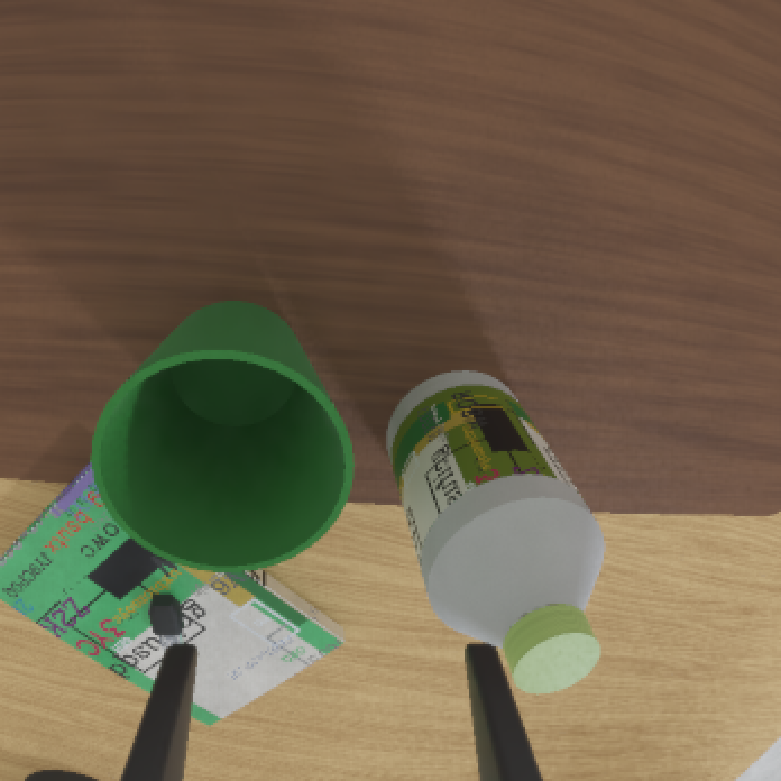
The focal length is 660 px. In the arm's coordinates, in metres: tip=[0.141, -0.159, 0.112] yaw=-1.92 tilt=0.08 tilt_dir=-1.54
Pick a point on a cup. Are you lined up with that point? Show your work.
Cup: pixel (225, 445)
Going straight down, the gripper lands at: (304, 379)
Offset right in the image ≈ -0.035 m
Offset up in the image ≈ -0.056 m
Image right, in the arm's axes = (cos(yaw), sin(yaw)) = (cos(-1.92), sin(-1.92)) = (-0.342, -0.940)
Image up, in the arm's axes = (-sin(yaw), cos(yaw)) = (0.940, -0.342)
Move = offset right × image right + offset up × image up = -0.035 × (-0.342, -0.940) + (-0.056) × (0.940, -0.342) = (-0.041, 0.052) m
Target = tip + move = (0.141, -0.159) + (-0.041, 0.052) = (0.100, -0.107) m
Distance to move = √((-0.041)² + 0.052²) = 0.066 m
Lined up (within 0.02 m)? 0.066 ≥ 0.02, so no
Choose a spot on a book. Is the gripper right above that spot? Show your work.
Book: pixel (117, 589)
Going straight down, the gripper lands at: (304, 379)
Offset right in the image ≈ -0.102 m
Offset up in the image ≈ -0.149 m
Image right, in the arm's axes = (cos(yaw), sin(yaw)) = (cos(-1.92), sin(-1.92)) = (-0.342, -0.940)
Image up, in the arm's axes = (-sin(yaw), cos(yaw)) = (0.940, -0.342)
Move = offset right × image right + offset up × image up = -0.102 × (-0.342, -0.940) + (-0.149) × (0.940, -0.342) = (-0.105, 0.147) m
Target = tip + move = (0.141, -0.159) + (-0.105, 0.147) = (0.036, -0.012) m
Distance to move = √((-0.105)² + 0.147²) = 0.181 m
Lined up (within 0.02 m)? 0.181 ≥ 0.02, so no
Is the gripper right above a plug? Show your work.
Plug: pixel (167, 620)
Going straight down, the gripper lands at: (304, 379)
Offset right in the image ≈ -0.075 m
Offset up in the image ≈ -0.159 m
Image right, in the arm's axes = (cos(yaw), sin(yaw)) = (cos(-1.92), sin(-1.92)) = (-0.342, -0.940)
Image up, in the arm's axes = (-sin(yaw), cos(yaw)) = (0.940, -0.342)
Move = offset right × image right + offset up × image up = -0.075 × (-0.342, -0.940) + (-0.159) × (0.940, -0.342) = (-0.124, 0.125) m
Target = tip + move = (0.141, -0.159) + (-0.124, 0.125) = (0.017, -0.034) m
Distance to move = √((-0.124)² + 0.125²) = 0.176 m
Lined up (within 0.02 m)? 0.176 ≥ 0.02, so no
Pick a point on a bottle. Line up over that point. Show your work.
Bottle: pixel (497, 526)
Going straight down, the gripper lands at: (304, 379)
Offset right in the image ≈ 0.062 m
Offset up in the image ≈ -0.038 m
Image right, in the arm's axes = (cos(yaw), sin(yaw)) = (cos(-1.92), sin(-1.92)) = (-0.342, -0.940)
Image up, in the arm's axes = (-sin(yaw), cos(yaw)) = (0.940, -0.342)
Move = offset right × image right + offset up × image up = 0.062 × (-0.342, -0.940) + (-0.038) × (0.940, -0.342) = (-0.057, -0.045) m
Target = tip + move = (0.141, -0.159) + (-0.057, -0.045) = (0.084, -0.204) m
Distance to move = √((-0.057)² + (-0.045)²) = 0.073 m
Lined up before moving (within 0.02 m)? 0.073 ≥ 0.02, so no
